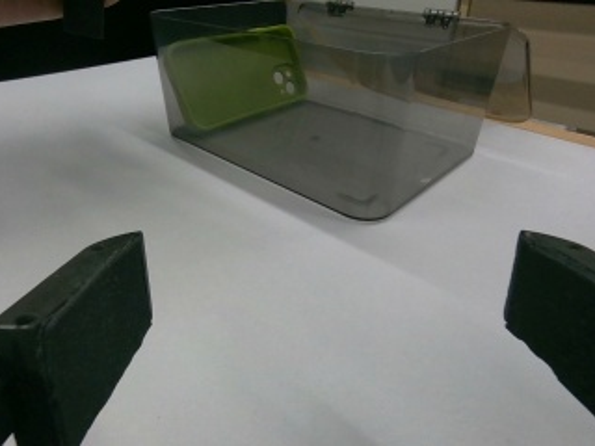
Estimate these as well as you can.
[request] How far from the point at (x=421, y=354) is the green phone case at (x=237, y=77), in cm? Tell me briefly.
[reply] About 20.1 cm.
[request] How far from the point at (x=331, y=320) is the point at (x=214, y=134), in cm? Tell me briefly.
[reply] About 18.8 cm.
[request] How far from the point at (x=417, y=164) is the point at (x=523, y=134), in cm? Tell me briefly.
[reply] About 18.7 cm.
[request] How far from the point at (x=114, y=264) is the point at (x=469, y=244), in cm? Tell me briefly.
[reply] About 20.6 cm.
